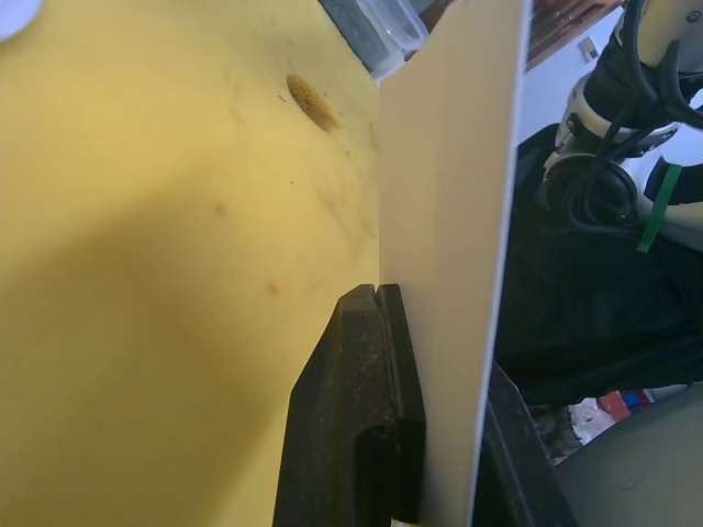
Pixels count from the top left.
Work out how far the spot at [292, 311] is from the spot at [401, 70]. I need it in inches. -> 4.3 in.
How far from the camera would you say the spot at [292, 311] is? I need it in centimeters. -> 17.1 cm.
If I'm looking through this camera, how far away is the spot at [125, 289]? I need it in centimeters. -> 12.1 cm.
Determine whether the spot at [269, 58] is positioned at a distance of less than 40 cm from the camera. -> Yes.
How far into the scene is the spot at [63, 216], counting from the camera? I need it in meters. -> 0.117 m.
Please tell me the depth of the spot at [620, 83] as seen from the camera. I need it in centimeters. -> 25.2 cm.
